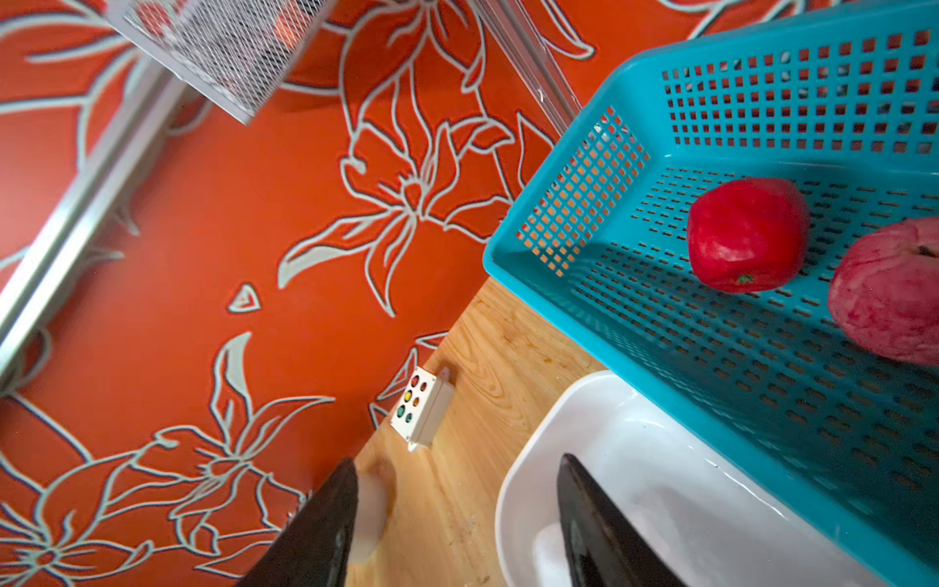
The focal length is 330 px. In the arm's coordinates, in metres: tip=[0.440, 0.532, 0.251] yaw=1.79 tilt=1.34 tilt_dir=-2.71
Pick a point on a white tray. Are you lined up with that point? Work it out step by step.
White tray: at (725, 534)
Where the gripper would land, going straight down: (695, 571)
Offset right in the image ~ 0.025 m
Offset up in the image ~ 0.015 m
Image right, in the arm's axes = (cos(yaw), sin(yaw)) = (cos(1.79), sin(1.79)) = (-0.217, 0.976)
Image up, in the arm's axes = (-sin(yaw), cos(yaw)) = (-0.976, -0.217)
Move = offset right * image right + offset up * image up = 0.025 * (-0.217, 0.976) + 0.015 * (-0.976, -0.217) = (-0.020, 0.021) m
Goal = tip + move = (0.440, 0.532) + (-0.020, 0.021) = (0.420, 0.553) m
Length of the move = sqrt((-0.020)**2 + 0.021**2) = 0.029 m
Lined up (within 0.02 m)? 0.029 >= 0.02, so no
